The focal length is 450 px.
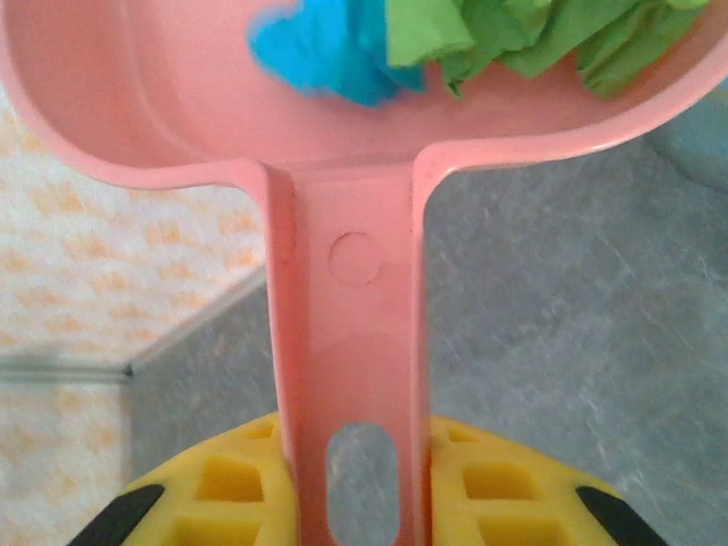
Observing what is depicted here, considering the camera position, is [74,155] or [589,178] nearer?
[74,155]

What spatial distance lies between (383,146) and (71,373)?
920 millimetres

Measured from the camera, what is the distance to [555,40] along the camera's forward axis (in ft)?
0.325

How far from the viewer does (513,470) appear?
0.222 feet

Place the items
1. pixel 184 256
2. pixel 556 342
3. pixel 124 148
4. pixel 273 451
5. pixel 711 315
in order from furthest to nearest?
1. pixel 184 256
2. pixel 556 342
3. pixel 711 315
4. pixel 124 148
5. pixel 273 451

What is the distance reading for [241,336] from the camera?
682mm

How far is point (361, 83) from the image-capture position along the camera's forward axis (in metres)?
0.108

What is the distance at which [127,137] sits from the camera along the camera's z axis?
101mm

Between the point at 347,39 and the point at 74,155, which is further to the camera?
the point at 347,39

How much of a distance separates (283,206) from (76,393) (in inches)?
37.15

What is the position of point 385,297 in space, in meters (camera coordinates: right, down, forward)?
(0.003, 0.005, 0.078)

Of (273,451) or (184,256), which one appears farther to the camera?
(184,256)

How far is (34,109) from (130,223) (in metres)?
0.517

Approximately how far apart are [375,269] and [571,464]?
1.297 feet

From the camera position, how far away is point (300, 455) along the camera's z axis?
7.7 cm

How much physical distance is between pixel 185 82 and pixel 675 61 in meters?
0.109

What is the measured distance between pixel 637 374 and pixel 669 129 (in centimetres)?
20.3

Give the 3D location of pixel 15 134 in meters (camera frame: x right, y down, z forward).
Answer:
(-0.321, -0.122, 0.401)

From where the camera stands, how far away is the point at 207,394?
2.293ft

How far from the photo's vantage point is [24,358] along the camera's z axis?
757 mm

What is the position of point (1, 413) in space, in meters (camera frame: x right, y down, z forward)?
(-0.598, 0.235, 0.718)

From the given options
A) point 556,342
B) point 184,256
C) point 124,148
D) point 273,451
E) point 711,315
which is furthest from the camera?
point 184,256

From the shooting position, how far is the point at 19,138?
1.329ft
